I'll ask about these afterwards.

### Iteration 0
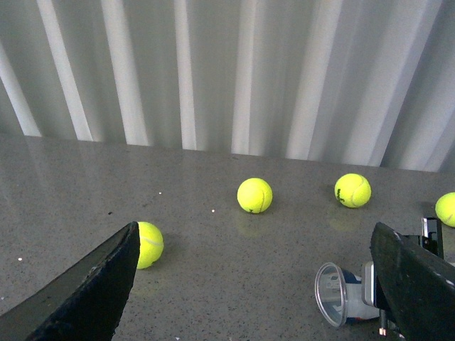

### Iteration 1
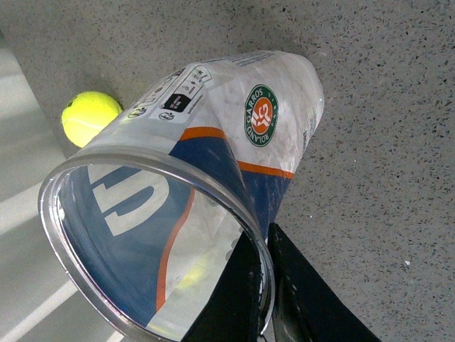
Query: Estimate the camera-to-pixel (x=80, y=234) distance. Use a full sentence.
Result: The distance between the lens and pixel (x=80, y=234) is 111mm.
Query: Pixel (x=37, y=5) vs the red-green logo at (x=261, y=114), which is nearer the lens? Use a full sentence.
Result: For pixel (x=37, y=5) versus the red-green logo at (x=261, y=114), closer to the camera is the red-green logo at (x=261, y=114).
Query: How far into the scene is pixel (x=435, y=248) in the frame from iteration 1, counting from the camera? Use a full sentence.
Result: The z-distance from the camera to pixel (x=435, y=248) in the frame from iteration 1 is 252mm.
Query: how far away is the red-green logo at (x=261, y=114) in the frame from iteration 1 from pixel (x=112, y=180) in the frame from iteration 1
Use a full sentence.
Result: Measured in 3D, the distance from pixel (x=112, y=180) in the frame from iteration 1 to the red-green logo at (x=261, y=114) in the frame from iteration 1 is 67mm.
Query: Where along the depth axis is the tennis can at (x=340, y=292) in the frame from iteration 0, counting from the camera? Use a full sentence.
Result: From the lens, the tennis can at (x=340, y=292) in the frame from iteration 0 is about 332mm away.
